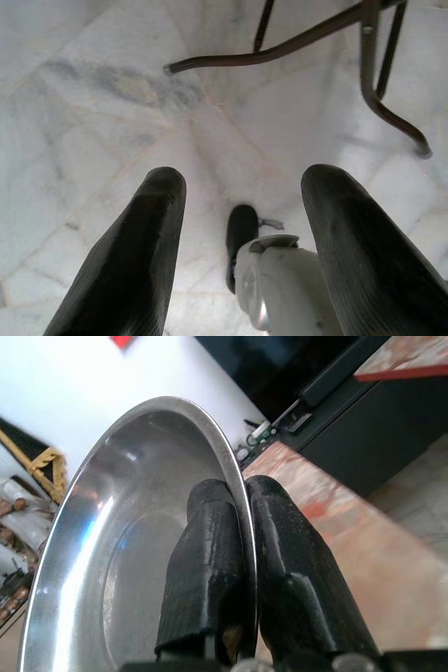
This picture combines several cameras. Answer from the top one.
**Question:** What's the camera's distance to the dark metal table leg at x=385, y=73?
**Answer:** approximately 53.2 centimeters

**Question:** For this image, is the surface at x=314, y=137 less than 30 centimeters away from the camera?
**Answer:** no

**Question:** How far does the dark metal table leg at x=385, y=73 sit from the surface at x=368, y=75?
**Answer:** approximately 14.3 centimeters

